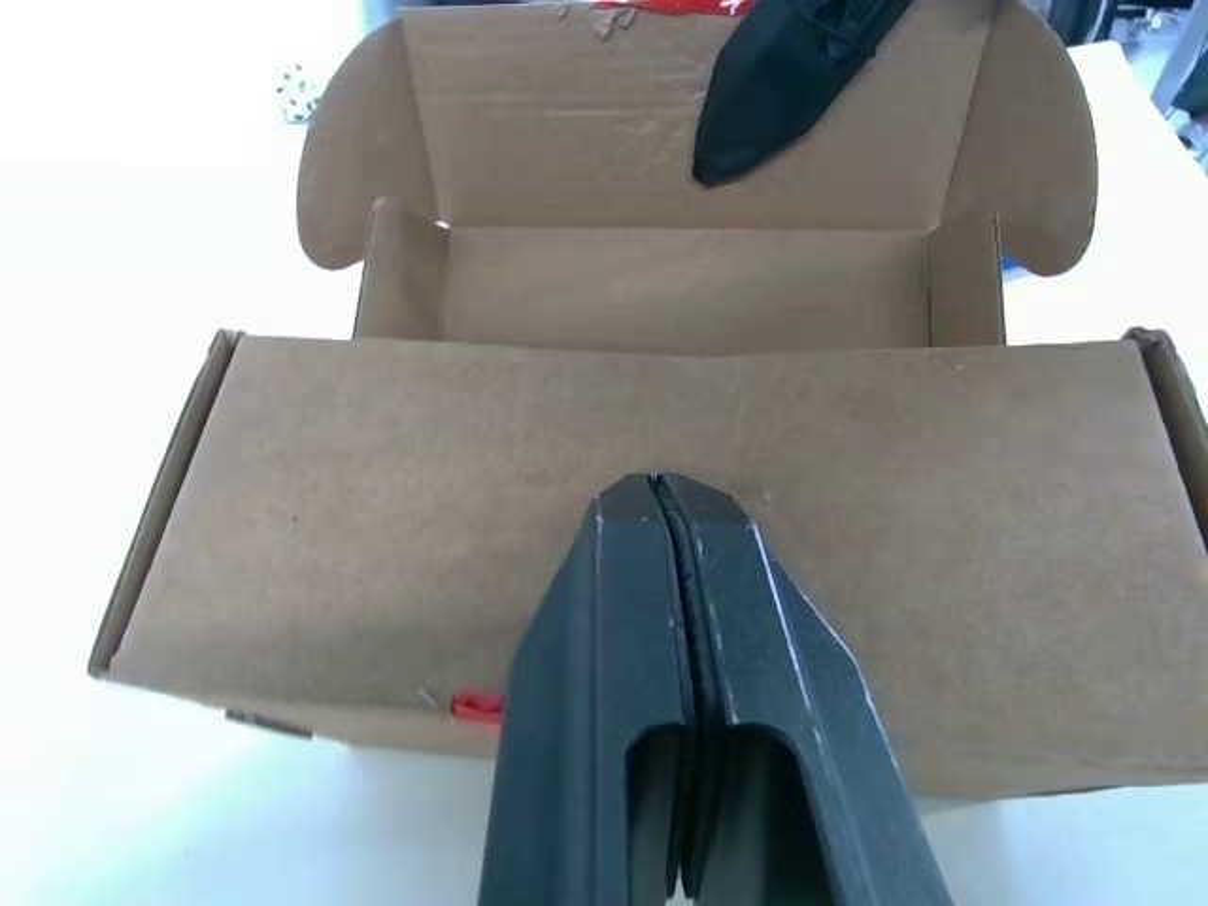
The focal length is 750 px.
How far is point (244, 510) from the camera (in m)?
0.114
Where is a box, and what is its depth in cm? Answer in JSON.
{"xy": [510, 146], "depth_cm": 26.9}
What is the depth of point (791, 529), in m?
0.107
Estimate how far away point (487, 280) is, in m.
0.288
